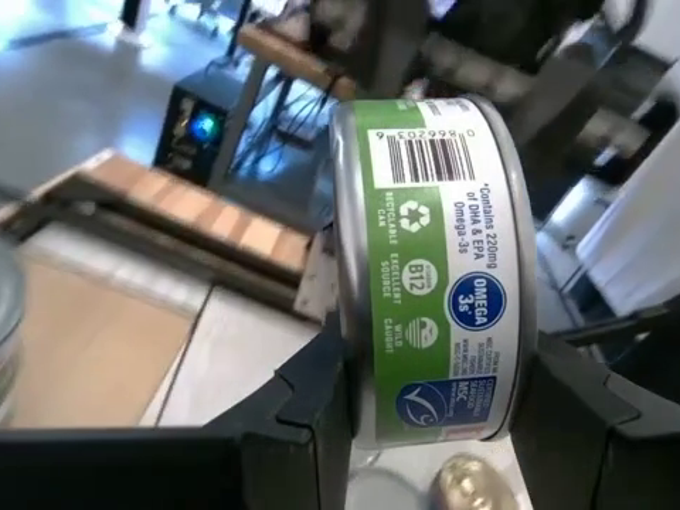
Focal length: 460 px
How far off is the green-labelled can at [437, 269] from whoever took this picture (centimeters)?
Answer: 7.7 centimeters.
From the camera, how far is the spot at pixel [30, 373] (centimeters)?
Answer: 23.0 centimeters, roughly.
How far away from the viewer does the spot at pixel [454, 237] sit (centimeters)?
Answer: That's 7.7 centimeters.
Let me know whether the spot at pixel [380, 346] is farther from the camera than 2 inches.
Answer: Yes
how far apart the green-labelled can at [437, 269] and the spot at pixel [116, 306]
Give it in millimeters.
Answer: I get 255 millimeters.
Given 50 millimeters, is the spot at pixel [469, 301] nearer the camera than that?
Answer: No
